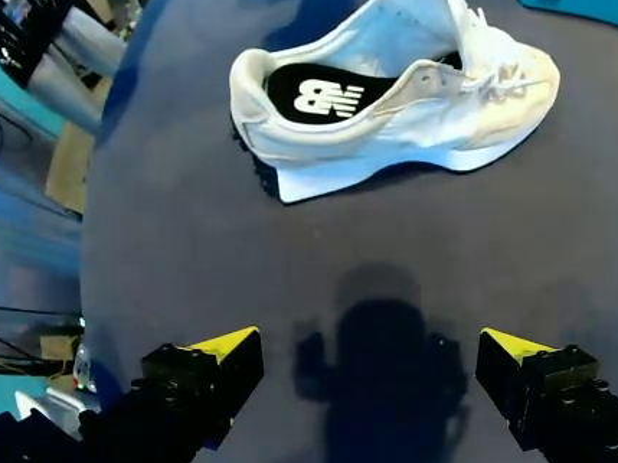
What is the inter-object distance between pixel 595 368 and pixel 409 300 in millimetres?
173

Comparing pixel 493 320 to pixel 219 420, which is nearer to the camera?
pixel 219 420

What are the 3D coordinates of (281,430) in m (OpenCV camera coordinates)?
(-0.032, 0.170, 0.221)

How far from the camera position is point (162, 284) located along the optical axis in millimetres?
275

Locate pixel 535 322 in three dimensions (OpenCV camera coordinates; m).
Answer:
(0.182, 0.079, 0.191)

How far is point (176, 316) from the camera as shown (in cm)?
26.4

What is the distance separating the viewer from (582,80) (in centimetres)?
21.8

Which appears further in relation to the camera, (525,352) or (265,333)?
(265,333)

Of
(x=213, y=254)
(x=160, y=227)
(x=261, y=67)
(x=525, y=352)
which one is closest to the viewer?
(x=525, y=352)

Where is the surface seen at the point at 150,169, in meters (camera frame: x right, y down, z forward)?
(-0.185, -0.068, 0.310)

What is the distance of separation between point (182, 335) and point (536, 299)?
317mm

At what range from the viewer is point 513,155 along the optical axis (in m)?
0.224

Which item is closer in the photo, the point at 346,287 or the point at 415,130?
the point at 415,130

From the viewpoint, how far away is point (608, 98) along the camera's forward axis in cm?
20.4

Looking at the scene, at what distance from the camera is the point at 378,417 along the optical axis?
0.678 feet

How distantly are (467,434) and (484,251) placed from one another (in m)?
0.159

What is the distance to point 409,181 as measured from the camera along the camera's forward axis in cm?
24.1

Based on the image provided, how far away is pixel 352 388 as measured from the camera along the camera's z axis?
0.217 m

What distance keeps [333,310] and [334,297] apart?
10mm

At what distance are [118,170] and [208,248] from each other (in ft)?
0.603

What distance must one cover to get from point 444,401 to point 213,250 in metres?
0.235

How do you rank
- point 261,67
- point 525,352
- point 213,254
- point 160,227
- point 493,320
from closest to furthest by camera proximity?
point 525,352, point 261,67, point 493,320, point 213,254, point 160,227

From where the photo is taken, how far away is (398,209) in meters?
0.239
